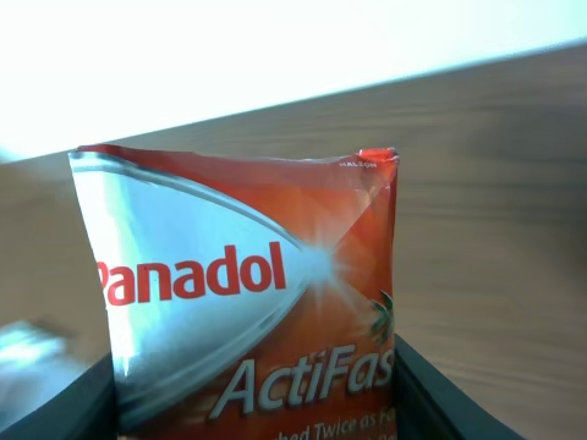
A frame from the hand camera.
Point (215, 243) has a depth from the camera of 7 centimetres.
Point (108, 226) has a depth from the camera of 7 centimetres.
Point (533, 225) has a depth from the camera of 28 centimetres.
